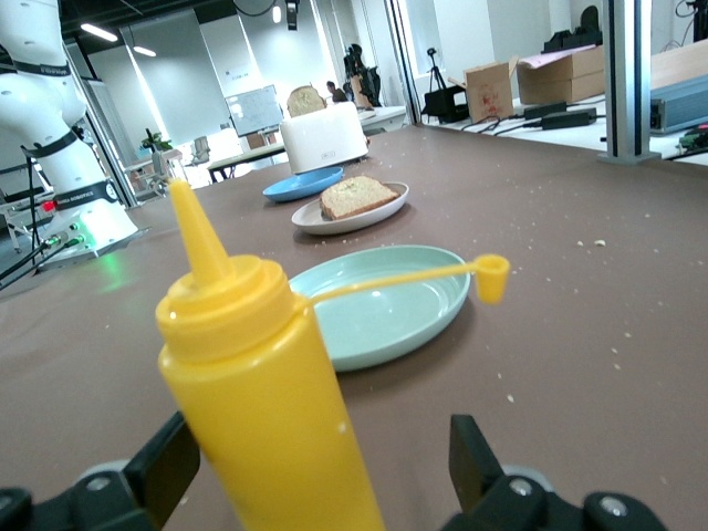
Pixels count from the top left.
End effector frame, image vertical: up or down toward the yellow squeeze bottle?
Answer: Up
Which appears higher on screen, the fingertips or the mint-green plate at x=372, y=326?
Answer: The mint-green plate at x=372, y=326
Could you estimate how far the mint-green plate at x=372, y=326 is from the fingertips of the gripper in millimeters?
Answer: ~200 millimetres
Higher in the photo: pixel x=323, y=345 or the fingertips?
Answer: Pixel x=323, y=345
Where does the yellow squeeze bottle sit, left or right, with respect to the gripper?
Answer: Left
